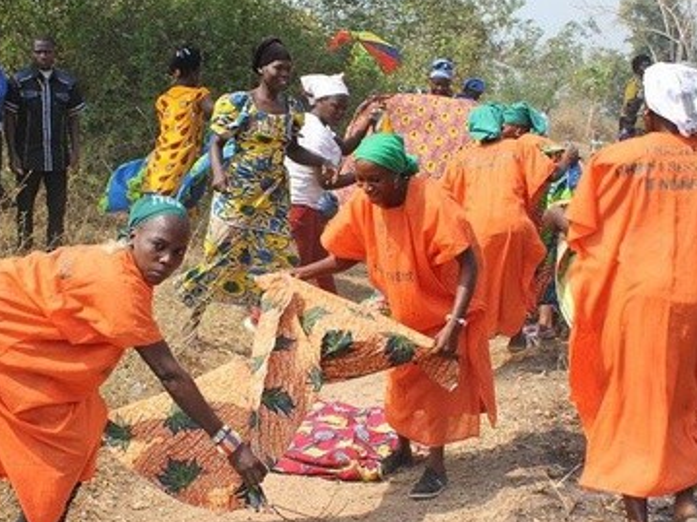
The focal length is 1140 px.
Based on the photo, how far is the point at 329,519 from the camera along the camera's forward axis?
185 inches

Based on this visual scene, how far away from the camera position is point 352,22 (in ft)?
54.7

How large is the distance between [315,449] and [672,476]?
1.90 m

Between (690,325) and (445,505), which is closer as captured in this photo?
(690,325)

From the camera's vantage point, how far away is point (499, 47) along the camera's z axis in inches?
1176

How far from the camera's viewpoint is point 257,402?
14.1ft

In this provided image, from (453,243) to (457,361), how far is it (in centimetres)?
51

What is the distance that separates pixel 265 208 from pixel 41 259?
284 cm

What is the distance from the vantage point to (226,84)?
11.8 m

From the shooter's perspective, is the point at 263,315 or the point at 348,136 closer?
the point at 263,315

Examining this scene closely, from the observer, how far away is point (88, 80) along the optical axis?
11.3 meters

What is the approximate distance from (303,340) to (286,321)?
0.36 feet

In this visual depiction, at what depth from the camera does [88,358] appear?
11.6 feet

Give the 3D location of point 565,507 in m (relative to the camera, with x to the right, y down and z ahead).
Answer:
(0.88, 1.00, 4.64)

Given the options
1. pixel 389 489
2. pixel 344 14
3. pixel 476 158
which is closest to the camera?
pixel 389 489

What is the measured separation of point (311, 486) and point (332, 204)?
8.95ft

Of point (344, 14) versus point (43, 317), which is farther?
point (344, 14)

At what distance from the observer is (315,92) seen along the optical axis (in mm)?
7283

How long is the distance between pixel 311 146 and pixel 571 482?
298cm

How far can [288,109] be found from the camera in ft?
20.9

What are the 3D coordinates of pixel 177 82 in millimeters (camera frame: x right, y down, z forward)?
(-1187, -1241, 7861)

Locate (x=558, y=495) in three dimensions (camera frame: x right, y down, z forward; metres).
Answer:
(0.86, 0.97, 4.73)

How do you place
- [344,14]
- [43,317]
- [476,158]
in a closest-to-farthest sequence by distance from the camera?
[43,317], [476,158], [344,14]
